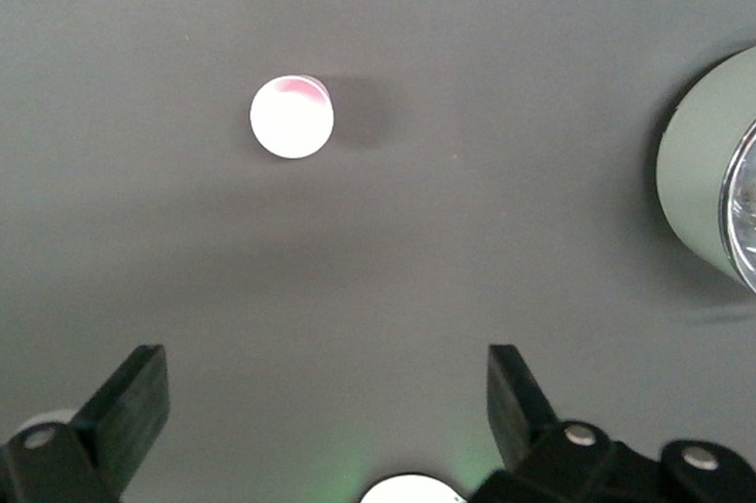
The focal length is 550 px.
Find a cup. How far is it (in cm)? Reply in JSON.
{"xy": [293, 117], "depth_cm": 51.2}
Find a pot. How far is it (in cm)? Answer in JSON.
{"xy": [722, 184], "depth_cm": 47.0}
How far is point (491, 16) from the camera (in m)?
0.549
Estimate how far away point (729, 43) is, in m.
0.548
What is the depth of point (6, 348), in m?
0.680
